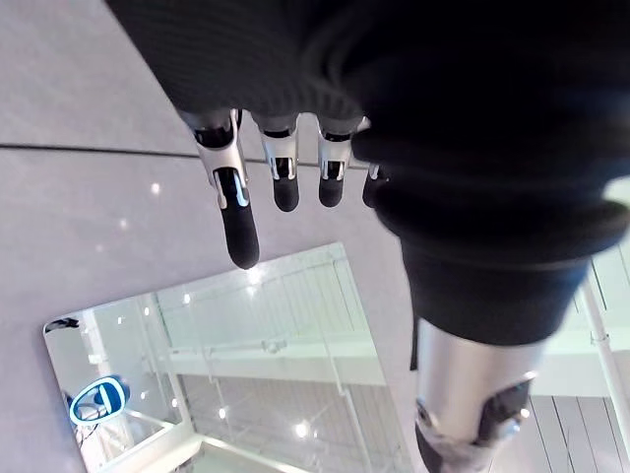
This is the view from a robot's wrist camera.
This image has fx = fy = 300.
Is point [570, 282] or is point [310, 108] the farther one from the camera? Reply in plain English.
The farther one is point [310, 108].
Is point [315, 42] or is point [154, 224] the farther one from the camera? Reply in plain English.
The farther one is point [154, 224].
Is point [195, 21] or is point [166, 421] the farther one from the camera? Reply in plain English.
The farther one is point [166, 421].
